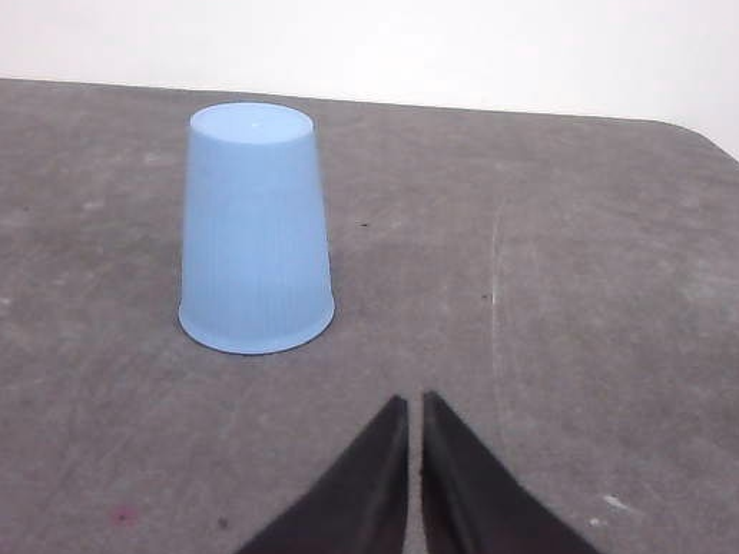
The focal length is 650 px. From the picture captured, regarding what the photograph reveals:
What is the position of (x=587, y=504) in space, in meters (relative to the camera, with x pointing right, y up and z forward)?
(0.089, -0.093, 0.262)

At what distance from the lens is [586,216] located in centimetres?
49.1

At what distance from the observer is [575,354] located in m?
0.34

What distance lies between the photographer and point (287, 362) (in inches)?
12.93

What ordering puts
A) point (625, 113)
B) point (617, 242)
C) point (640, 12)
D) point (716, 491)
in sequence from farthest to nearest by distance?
point (625, 113)
point (640, 12)
point (617, 242)
point (716, 491)

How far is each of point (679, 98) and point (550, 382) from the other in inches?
20.16

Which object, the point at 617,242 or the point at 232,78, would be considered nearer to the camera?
the point at 617,242

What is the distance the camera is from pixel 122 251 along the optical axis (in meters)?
0.41

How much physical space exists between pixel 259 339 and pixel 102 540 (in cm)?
11.5

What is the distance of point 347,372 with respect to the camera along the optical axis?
324mm

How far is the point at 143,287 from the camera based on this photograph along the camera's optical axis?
0.38 meters

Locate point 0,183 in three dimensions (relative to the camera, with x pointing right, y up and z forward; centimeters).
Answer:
(-26.0, 6.6, 47.8)

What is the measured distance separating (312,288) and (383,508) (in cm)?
25.4

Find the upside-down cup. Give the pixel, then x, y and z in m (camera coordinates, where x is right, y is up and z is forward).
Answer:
(255, 226), at (-0.053, 0.023, 0.304)

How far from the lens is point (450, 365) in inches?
13.06

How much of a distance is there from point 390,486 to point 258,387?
0.23m

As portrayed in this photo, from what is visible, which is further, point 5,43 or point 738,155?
point 738,155

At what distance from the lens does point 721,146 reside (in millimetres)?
722
